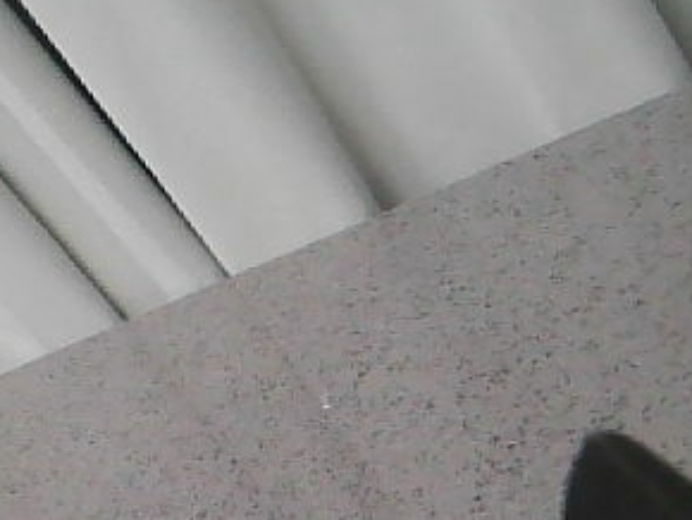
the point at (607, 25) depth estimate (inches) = 22
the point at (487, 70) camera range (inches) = 23
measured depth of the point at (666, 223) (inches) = 19
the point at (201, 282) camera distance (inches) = 26
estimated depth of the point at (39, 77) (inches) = 23
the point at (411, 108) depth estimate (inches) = 24
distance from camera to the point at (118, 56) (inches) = 23
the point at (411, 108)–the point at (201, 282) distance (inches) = 6
